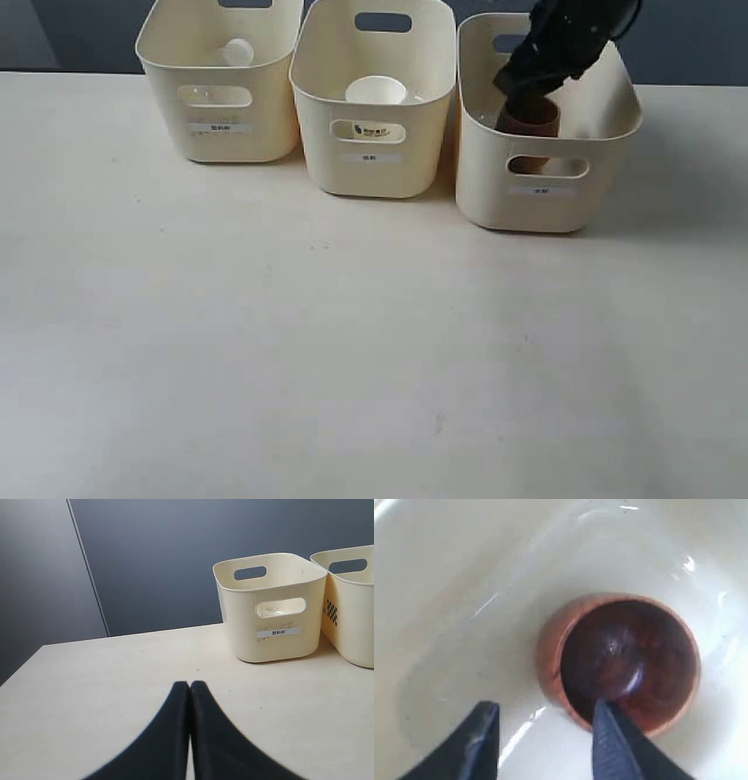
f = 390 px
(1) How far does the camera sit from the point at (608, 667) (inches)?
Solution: 8.6 inches
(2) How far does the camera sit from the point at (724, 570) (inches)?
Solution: 9.3 inches
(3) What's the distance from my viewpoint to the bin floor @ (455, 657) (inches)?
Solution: 9.1 inches
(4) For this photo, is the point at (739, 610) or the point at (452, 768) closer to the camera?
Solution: The point at (452, 768)
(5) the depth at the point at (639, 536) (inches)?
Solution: 9.5 inches
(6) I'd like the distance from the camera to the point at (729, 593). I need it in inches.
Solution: 9.4 inches
